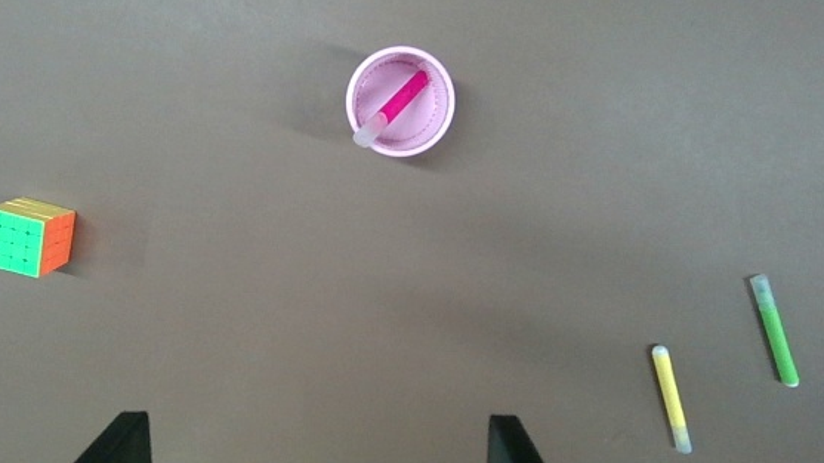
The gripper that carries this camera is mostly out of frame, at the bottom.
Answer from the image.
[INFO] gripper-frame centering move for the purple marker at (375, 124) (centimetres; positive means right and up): (2.7, 12.5)
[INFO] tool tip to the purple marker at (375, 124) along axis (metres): 0.330
